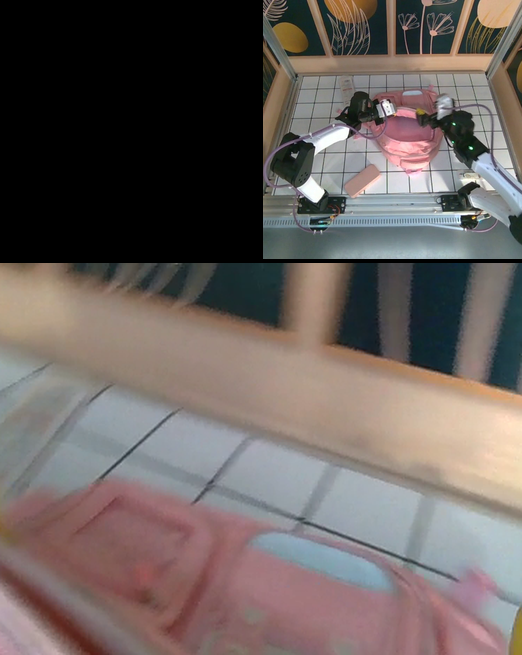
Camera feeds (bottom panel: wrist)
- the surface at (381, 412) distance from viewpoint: 58.9 cm.
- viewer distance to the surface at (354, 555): 43.5 cm.
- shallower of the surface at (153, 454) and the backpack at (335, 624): The backpack at (335, 624).
